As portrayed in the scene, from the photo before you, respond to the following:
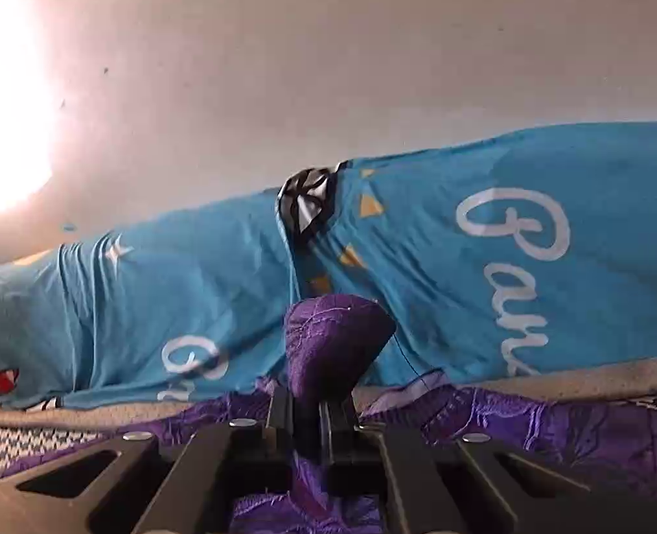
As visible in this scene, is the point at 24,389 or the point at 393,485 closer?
the point at 393,485

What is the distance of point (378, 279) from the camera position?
1.211 ft

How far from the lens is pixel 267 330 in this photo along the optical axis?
0.400 meters

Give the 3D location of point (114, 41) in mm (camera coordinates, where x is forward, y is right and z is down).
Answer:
(449, -228, -248)

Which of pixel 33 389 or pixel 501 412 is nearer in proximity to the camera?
pixel 501 412

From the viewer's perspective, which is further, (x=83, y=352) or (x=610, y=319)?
(x=83, y=352)

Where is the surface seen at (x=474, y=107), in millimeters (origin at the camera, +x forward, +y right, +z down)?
(398, 130, -141)

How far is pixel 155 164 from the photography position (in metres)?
0.492

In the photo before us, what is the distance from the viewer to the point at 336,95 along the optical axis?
42.5cm

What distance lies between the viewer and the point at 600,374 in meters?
0.309

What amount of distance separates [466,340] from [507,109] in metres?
0.204

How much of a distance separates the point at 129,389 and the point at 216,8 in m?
0.388

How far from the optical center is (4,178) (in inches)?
21.71

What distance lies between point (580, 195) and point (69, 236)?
566mm

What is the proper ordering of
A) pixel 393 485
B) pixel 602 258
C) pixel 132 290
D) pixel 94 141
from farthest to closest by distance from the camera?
1. pixel 94 141
2. pixel 132 290
3. pixel 602 258
4. pixel 393 485

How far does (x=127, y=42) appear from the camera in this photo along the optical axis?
17.59 inches

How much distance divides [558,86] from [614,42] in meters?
0.074

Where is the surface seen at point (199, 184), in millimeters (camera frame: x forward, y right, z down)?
(487, -132, -87)

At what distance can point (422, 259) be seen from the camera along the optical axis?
358 millimetres

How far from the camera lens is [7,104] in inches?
20.00

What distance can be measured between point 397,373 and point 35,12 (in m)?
0.574

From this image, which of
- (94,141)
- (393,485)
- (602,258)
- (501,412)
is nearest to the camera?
(393,485)

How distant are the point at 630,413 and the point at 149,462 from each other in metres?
0.279
